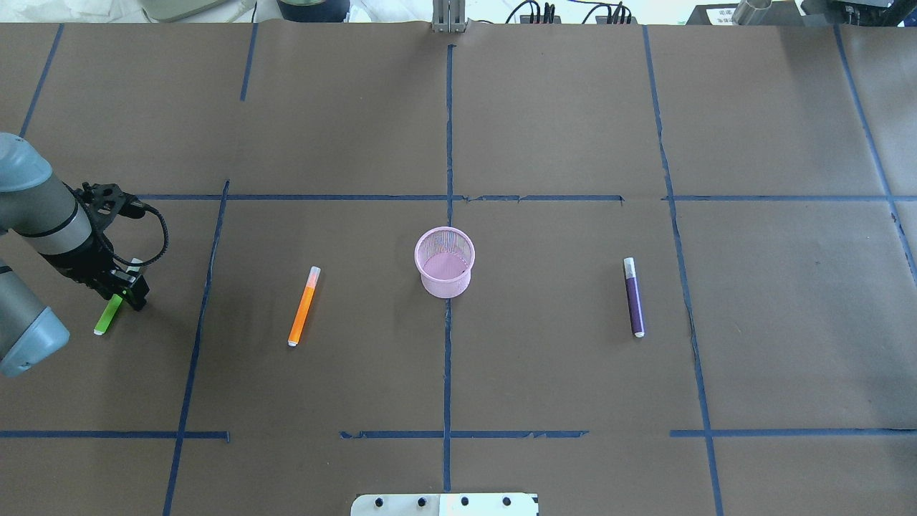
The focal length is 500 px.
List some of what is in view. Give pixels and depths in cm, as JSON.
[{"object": "aluminium frame post", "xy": [448, 16], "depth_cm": 98.9}, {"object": "purple highlighter pen", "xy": [635, 304], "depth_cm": 82.4}, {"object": "steel cup", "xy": [745, 13], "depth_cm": 108.0}, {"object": "blue pot with lid", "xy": [302, 11], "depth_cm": 109.6}]
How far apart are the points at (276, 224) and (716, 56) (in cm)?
92.9
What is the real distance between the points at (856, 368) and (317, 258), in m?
0.895
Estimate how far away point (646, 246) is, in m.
0.867
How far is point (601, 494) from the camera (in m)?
0.731
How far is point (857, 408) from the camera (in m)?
0.778
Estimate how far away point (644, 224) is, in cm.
88.7
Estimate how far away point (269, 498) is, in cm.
72.1
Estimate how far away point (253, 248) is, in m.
0.858
